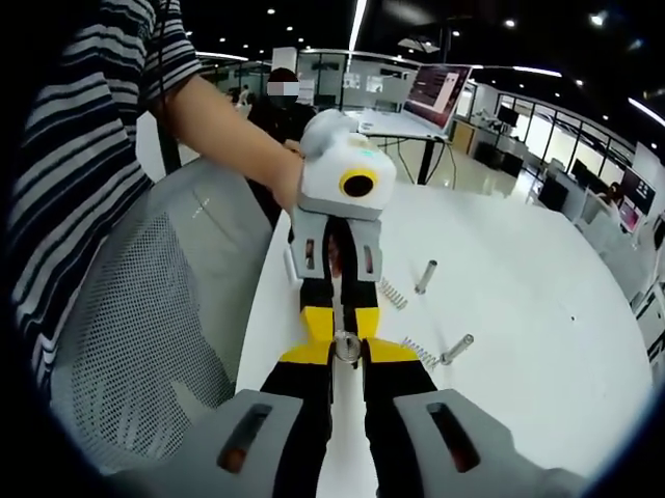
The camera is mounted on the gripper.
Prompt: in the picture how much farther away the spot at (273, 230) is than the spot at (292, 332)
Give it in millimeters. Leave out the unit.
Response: 158

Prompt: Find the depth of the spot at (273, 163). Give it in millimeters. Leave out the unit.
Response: 231

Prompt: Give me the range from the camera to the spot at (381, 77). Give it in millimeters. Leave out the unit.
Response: 4099

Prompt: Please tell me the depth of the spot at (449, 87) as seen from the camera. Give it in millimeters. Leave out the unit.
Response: 466

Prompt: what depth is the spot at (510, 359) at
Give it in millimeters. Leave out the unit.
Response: 205

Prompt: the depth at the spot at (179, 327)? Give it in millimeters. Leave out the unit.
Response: 181

